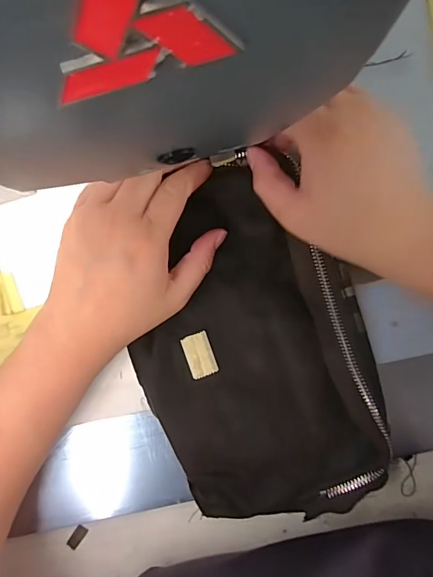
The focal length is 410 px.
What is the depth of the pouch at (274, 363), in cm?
28.0
